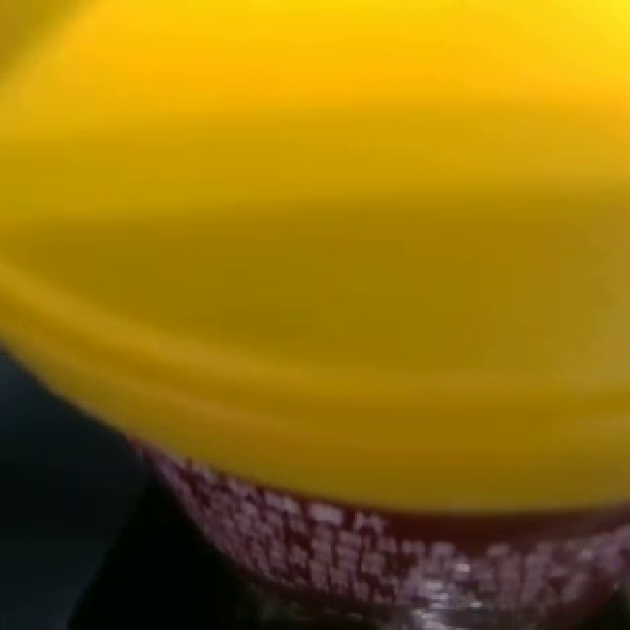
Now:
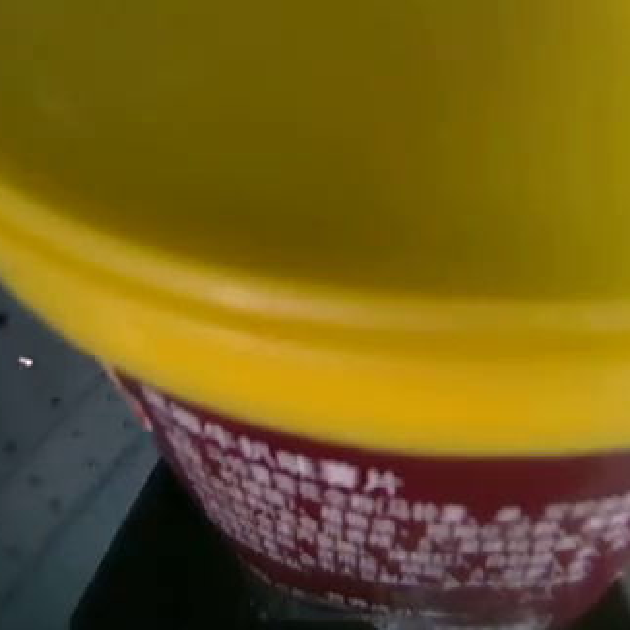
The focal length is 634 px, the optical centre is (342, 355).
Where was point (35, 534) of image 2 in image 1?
out of view
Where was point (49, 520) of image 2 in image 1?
out of view
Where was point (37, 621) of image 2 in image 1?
out of view
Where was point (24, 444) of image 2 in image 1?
out of view
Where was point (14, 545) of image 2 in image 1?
out of view
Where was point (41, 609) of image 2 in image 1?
out of view
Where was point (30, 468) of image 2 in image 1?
out of view
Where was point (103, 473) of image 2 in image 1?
out of view
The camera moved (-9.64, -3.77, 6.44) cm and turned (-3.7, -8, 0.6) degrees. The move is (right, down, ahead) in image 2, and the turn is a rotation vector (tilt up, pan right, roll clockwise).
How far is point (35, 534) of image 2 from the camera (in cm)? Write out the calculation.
In image 1: out of view, so can't triangulate
Estimated depth ~ 27.7 cm
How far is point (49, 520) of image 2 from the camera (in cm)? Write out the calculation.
In image 1: out of view, so can't triangulate
Estimated depth ~ 28.2 cm
